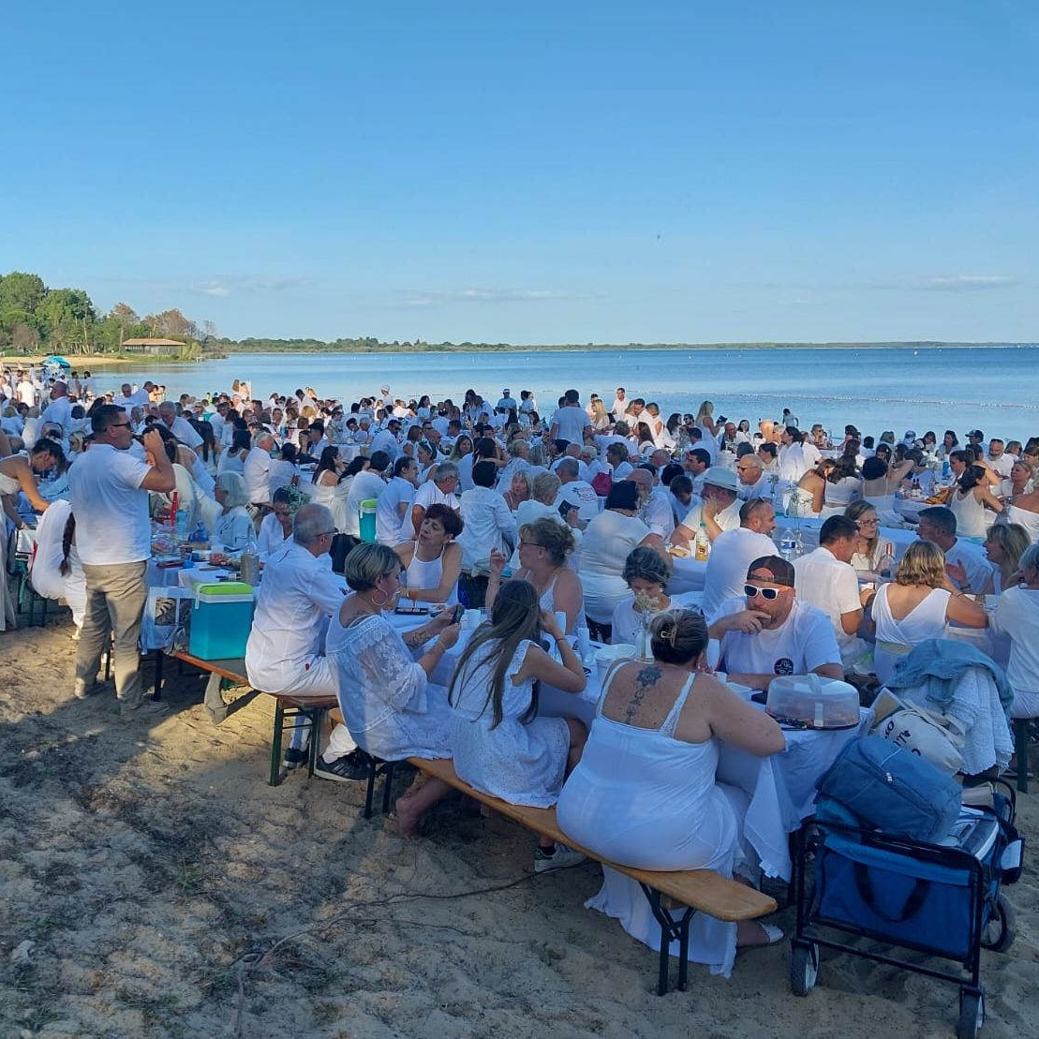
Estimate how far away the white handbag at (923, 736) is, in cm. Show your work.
Edge pixels: (879, 721), (963, 767)
True size: about 32.3 cm
Apparent size = sqrt((963 - 879)^2 + (767 - 721)^2) = 96 px
Focal length: about 970 px
Distance = focal length * true size / apparent size = 970 * 32.3 / 96 = 326.4 cm
